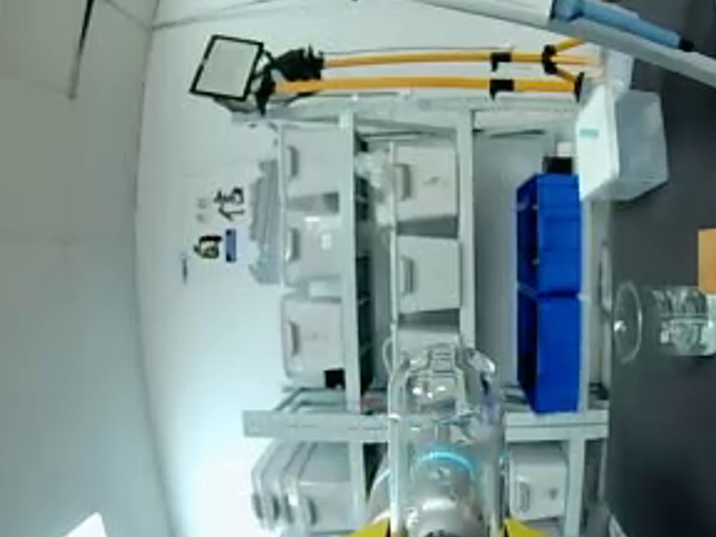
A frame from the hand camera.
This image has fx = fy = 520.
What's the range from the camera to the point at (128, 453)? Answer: It's about 243.4 centimeters away.
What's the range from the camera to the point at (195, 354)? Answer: It's about 259.6 centimeters away.
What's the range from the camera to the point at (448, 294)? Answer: It's about 176.2 centimeters away.
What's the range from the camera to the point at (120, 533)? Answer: It's about 224.0 centimeters away.
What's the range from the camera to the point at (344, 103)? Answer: It's about 181.9 centimeters away.
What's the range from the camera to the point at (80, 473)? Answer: It's about 205.2 centimeters away.
